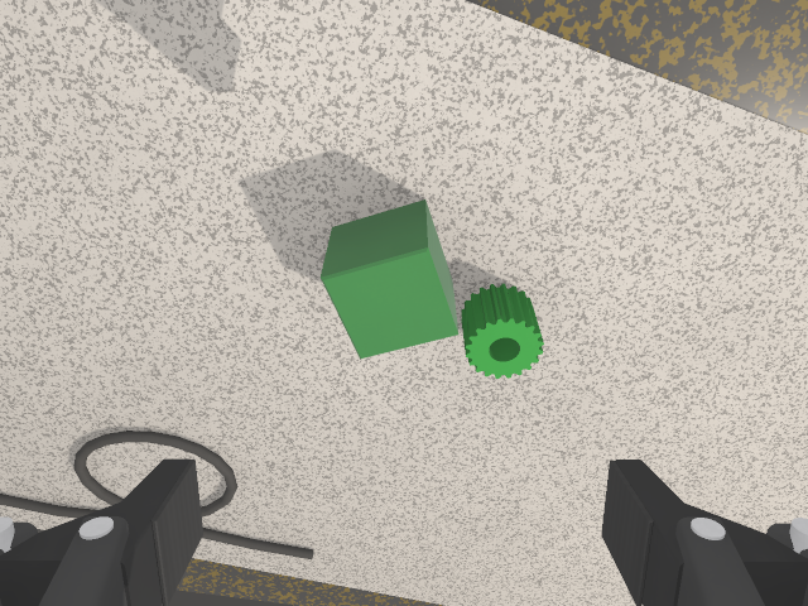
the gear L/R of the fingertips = right
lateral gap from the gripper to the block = 0.3 centimeters left
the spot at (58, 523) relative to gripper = 17.3 centimeters left; 12.0 centimeters down; 15.3 centimeters forward
